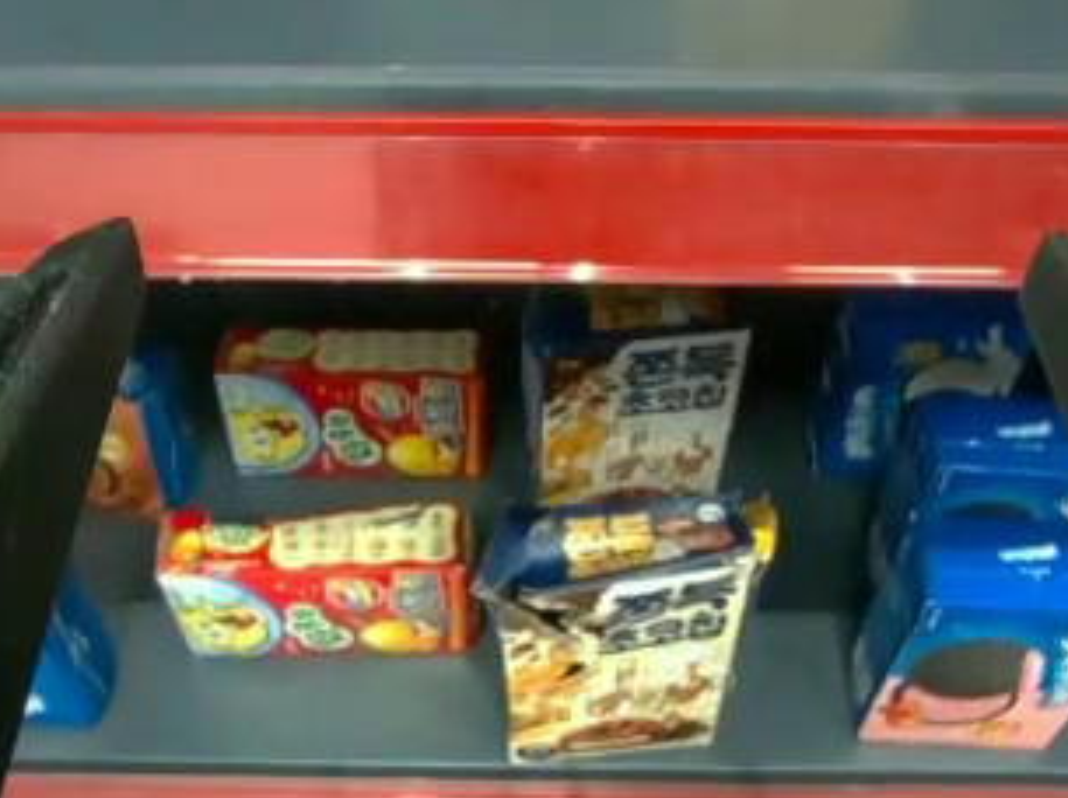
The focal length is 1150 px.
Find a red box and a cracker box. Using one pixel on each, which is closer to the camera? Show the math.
Red box: pixel (348, 400), depth ≈ 62.2 cm
Cracker box: pixel (334, 582), depth ≈ 55.7 cm
Comparison: 55.7 < 62.2
Closer to the camera: cracker box
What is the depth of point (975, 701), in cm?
54.0
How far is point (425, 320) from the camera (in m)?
0.666
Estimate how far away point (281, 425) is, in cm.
63.6
